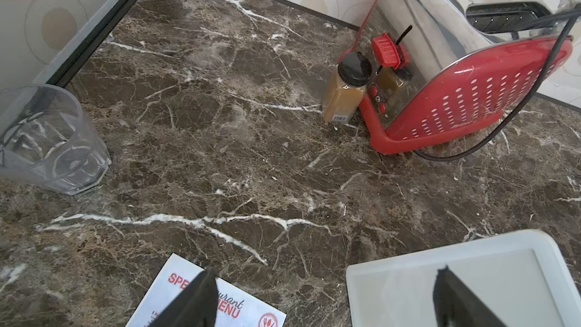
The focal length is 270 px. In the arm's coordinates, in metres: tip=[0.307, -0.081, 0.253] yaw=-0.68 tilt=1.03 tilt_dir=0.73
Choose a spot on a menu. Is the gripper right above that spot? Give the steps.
Menu: at (248, 323)
Spot straight below the gripper: (266, 300)
Offset right in the picture ≈ -0.016 m
Offset up in the picture ≈ -0.020 m
Picture right, in the arm's axes = (cos(yaw), sin(yaw)) = (cos(-0.68), sin(-0.68)) = (0.778, -0.629)
Picture up, in the arm's axes = (-sin(yaw), cos(yaw)) = (0.629, 0.778)
Move = offset right × picture right + offset up × picture up = -0.016 × (0.778, -0.629) + (-0.020) × (0.629, 0.778) = (-0.025, -0.005) m
New position = tip + move = (0.307, -0.081) + (-0.025, -0.005) = (0.282, -0.086) m
Distance to move = √((-0.025)² + (-0.005)²) = 0.025 m
Lined up (within 0.02 m)? 0.025 ≥ 0.02, so no
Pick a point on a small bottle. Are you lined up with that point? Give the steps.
Small bottle: at (350, 76)
Spot straight below the gripper: (266, 300)
Offset right in the picture ≈ 0.069 m
Offset up in the picture ≈ 0.224 m
Picture right, in the arm's axes = (cos(yaw), sin(yaw)) = (cos(-0.68), sin(-0.68)) = (0.778, -0.629)
Picture up, in the arm's axes = (-sin(yaw), cos(yaw)) = (0.629, 0.778)
Move = offset right × picture right + offset up × picture up = 0.069 × (0.778, -0.629) + 0.224 × (0.629, 0.778) = (0.195, 0.131) m
New position = tip + move = (0.307, -0.081) + (0.195, 0.131) = (0.502, 0.050) m
Distance to move = √(0.195² + 0.131²) = 0.235 m
Lined up (within 0.02 m)? 0.235 ≥ 0.02, so no
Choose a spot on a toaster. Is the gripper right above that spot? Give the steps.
Toaster: at (453, 52)
Spot straight below the gripper: (266, 300)
Offset right in the picture ≈ 0.158 m
Offset up in the picture ≈ 0.212 m
Picture right, in the arm's axes = (cos(yaw), sin(yaw)) = (cos(-0.68), sin(-0.68)) = (0.778, -0.629)
Picture up, in the arm's axes = (-sin(yaw), cos(yaw)) = (0.629, 0.778)
Move = offset right × picture right + offset up × picture up = 0.158 × (0.778, -0.629) + 0.212 × (0.629, 0.778) = (0.256, 0.066) m
New position = tip + move = (0.307, -0.081) + (0.256, 0.066) = (0.563, -0.015) m
Distance to move = √(0.256² + 0.066²) = 0.264 m
Lined up (within 0.02 m)? 0.264 ≥ 0.02, so no
